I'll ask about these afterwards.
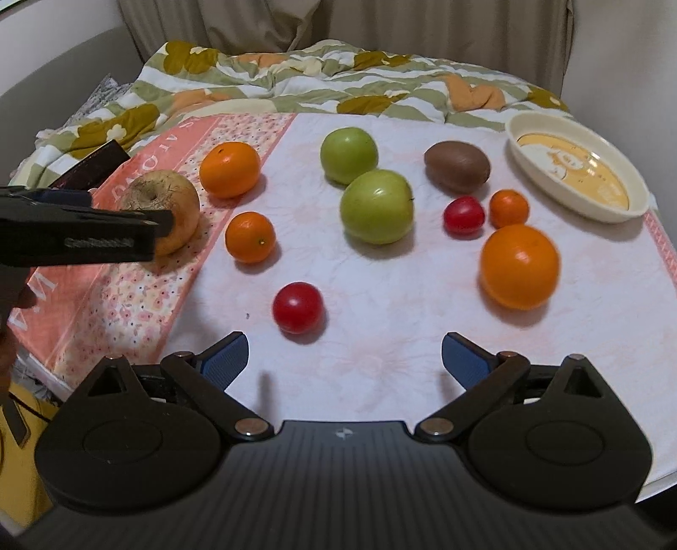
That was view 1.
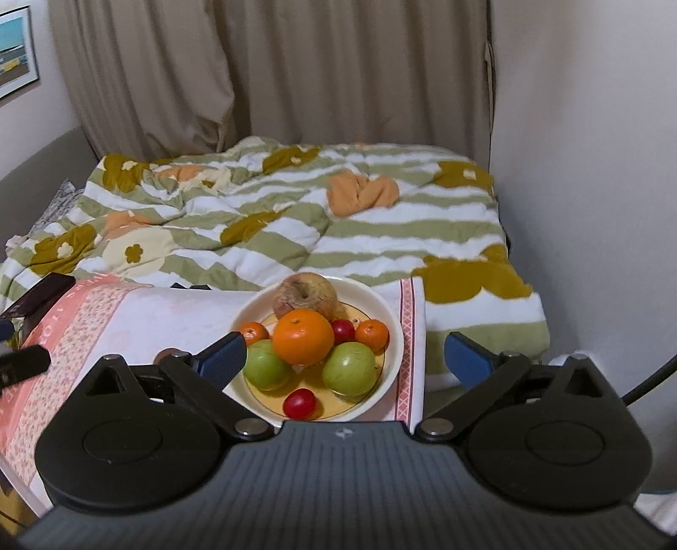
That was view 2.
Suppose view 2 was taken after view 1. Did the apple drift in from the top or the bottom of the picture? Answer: The top
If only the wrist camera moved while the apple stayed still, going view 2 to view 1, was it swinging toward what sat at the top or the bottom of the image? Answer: The bottom
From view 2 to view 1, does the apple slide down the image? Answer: No
